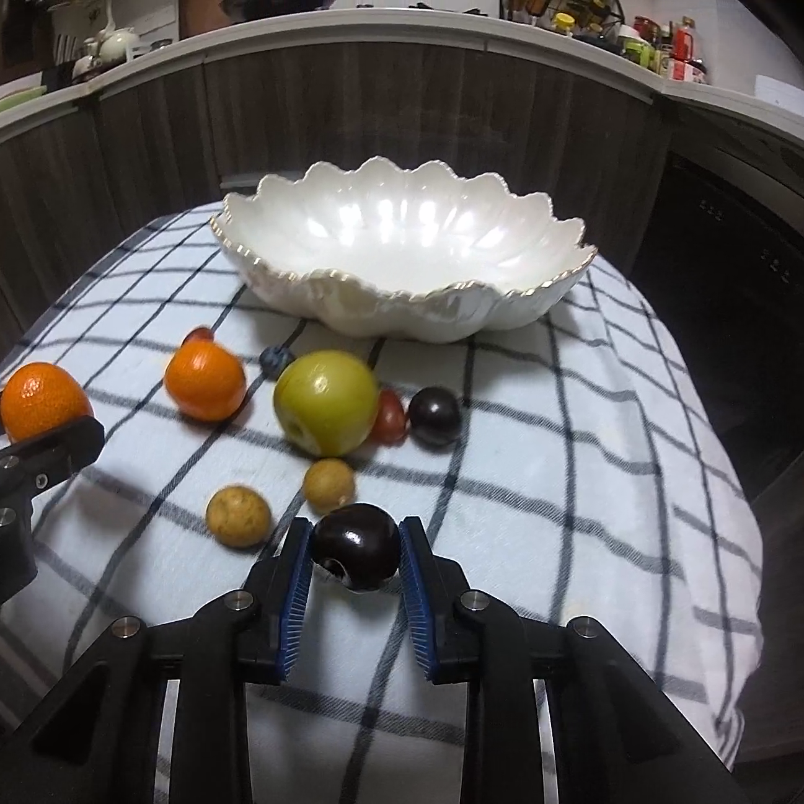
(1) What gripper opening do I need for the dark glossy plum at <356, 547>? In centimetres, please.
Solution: Roughly 2.6 centimetres
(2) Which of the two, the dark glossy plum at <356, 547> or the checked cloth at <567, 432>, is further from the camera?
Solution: The checked cloth
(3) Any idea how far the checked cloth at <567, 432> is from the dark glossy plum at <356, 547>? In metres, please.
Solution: Roughly 0.145 metres
